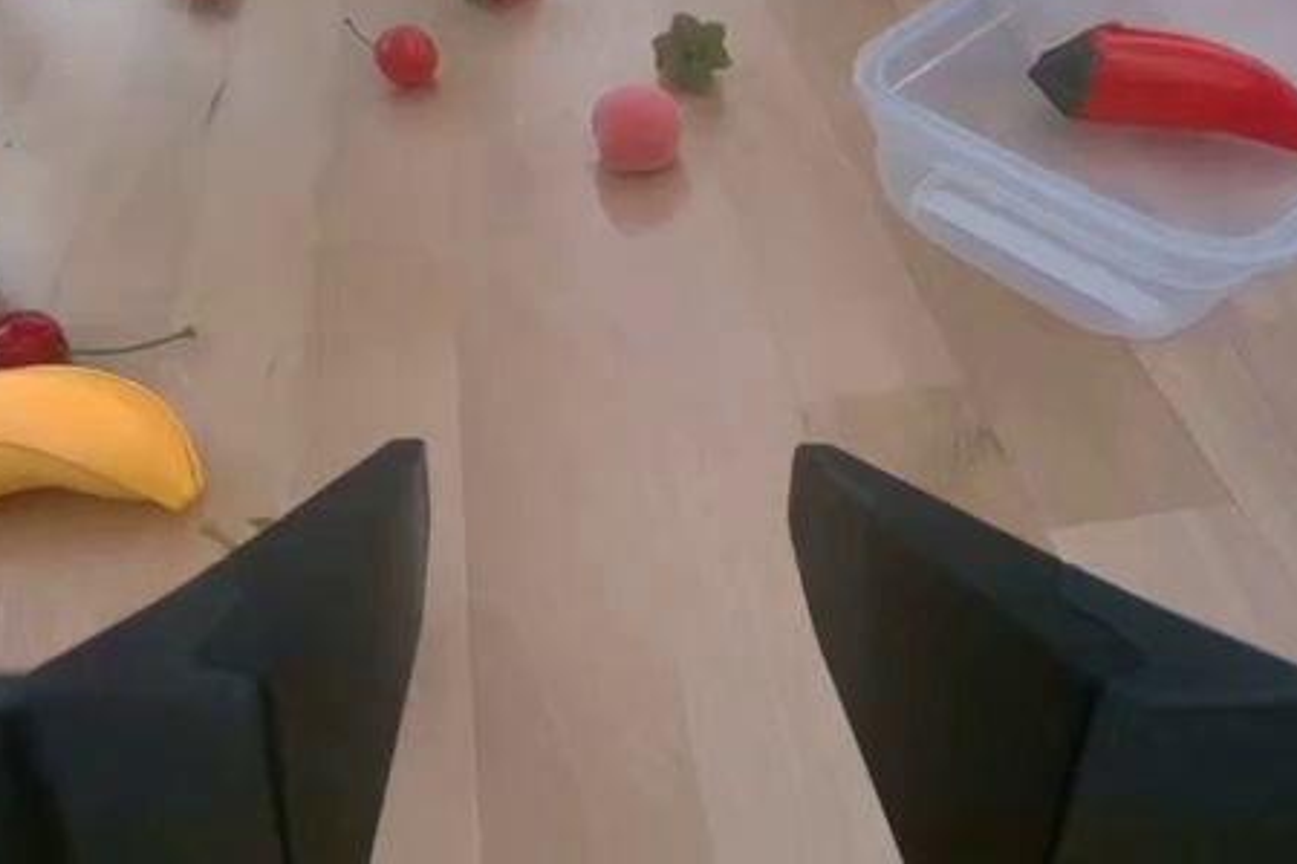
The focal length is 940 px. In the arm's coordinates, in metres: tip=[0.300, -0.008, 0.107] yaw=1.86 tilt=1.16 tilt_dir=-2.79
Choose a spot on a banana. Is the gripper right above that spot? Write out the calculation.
Banana: pixel (24, 429)
Where the gripper would land: (650, 834)
Offset right in the picture ≈ -0.156 m
Offset up in the picture ≈ 0.093 m
Picture right, in the arm's axes = (cos(yaw), sin(yaw)) = (cos(1.86), sin(1.86)) = (-0.285, 0.958)
Picture up, in the arm's axes = (-sin(yaw), cos(yaw)) = (-0.958, -0.285)
Move = offset right × picture right + offset up × picture up = -0.156 × (-0.285, 0.958) + 0.093 × (-0.958, -0.285) = (-0.045, -0.176) m
Goal = tip + move = (0.300, -0.008) + (-0.045, -0.176) = (0.255, -0.184) m
Length of the move = √((-0.045)² + (-0.176)²) = 0.182 m
Lined up (within 0.02 m)? 0.182 ≥ 0.02, so no
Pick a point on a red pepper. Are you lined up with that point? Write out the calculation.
Red pepper: pixel (1142, 79)
Where the gripper would land: (650, 834)
Offset right in the picture ≈ 0.177 m
Offset up in the picture ≈ 0.209 m
Picture right, in the arm's axes = (cos(yaw), sin(yaw)) = (cos(1.86), sin(1.86)) = (-0.285, 0.958)
Picture up, in the arm's axes = (-sin(yaw), cos(yaw)) = (-0.958, -0.285)
Move = offset right × picture right + offset up × picture up = 0.177 × (-0.285, 0.958) + 0.209 × (-0.958, -0.285) = (-0.251, 0.110) m
Goal = tip + move = (0.300, -0.008) + (-0.251, 0.110) = (0.049, 0.102) m
Length of the move = √((-0.251)² + 0.110²) = 0.274 m
Lined up (within 0.02 m)? 0.274 ≥ 0.02, so no
